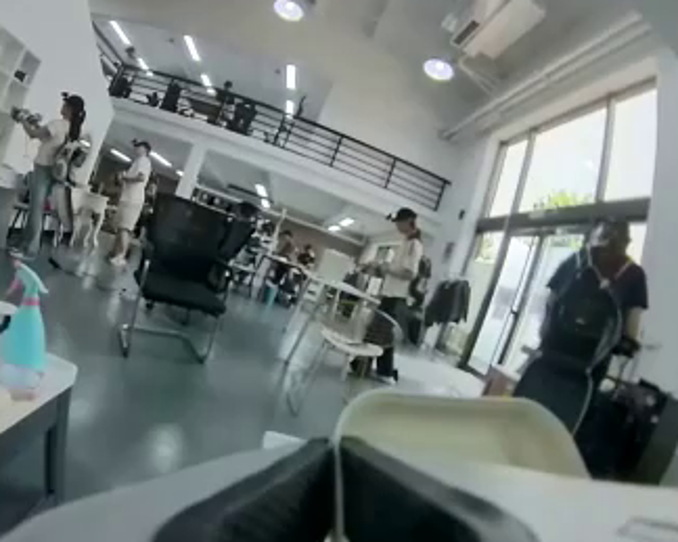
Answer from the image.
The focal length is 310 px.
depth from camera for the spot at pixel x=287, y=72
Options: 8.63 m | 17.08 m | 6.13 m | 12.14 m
6.13 m
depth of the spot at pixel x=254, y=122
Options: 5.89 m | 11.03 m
5.89 m
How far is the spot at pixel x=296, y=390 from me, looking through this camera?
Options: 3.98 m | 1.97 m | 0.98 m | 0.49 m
1.97 m
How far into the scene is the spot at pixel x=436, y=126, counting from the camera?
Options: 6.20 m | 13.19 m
6.20 m
